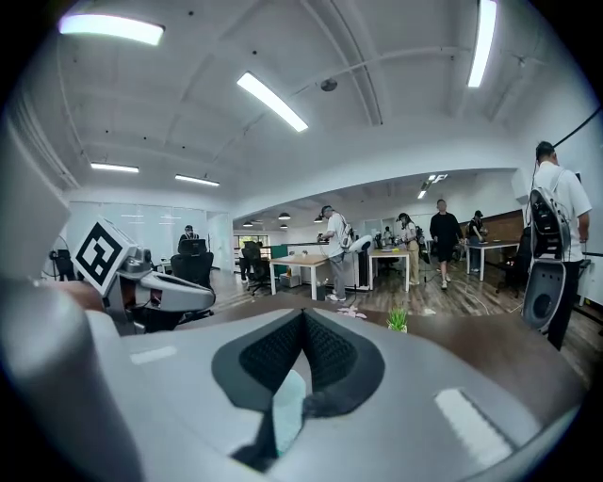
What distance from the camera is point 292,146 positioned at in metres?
3.229

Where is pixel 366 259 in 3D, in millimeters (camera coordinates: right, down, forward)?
(1190, 386, 2552)

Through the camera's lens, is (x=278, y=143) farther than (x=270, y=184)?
No

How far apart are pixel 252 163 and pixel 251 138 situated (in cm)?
106.5

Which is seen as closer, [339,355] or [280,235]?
[339,355]

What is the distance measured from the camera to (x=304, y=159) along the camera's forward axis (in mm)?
3127

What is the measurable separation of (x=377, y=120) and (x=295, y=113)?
5.797ft

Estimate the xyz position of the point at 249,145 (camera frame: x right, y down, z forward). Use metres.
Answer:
(-1.419, -2.424, 3.159)

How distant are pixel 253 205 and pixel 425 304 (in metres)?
4.713

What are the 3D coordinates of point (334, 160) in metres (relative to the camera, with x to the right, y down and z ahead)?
(0.652, -1.666, 2.757)

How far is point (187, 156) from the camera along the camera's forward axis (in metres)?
2.956

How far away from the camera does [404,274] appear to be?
3033mm

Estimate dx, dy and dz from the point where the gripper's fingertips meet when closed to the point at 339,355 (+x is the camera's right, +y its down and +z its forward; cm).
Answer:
(2.6, 0.9, -4.4)

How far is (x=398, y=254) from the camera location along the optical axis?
88.34 inches

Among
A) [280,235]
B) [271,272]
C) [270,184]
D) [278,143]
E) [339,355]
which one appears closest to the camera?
[339,355]

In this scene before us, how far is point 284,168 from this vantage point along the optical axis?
11.426ft

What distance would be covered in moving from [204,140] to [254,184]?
1875 mm

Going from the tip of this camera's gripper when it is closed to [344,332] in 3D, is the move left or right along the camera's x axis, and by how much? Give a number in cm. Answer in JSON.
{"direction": "right", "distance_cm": 2.8}

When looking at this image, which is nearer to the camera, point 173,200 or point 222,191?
point 173,200

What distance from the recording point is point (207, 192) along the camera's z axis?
13.670 feet

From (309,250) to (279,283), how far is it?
44.71 inches

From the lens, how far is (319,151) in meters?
2.905

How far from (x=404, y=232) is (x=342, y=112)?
2.665 meters

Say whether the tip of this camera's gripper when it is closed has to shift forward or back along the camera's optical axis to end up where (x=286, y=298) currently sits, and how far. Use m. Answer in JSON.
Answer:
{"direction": "forward", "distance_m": 0.654}

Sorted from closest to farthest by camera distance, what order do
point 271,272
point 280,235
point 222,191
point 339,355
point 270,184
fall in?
point 339,355
point 271,272
point 270,184
point 222,191
point 280,235

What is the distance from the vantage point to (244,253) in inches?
111.13

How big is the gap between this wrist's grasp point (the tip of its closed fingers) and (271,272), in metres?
2.572
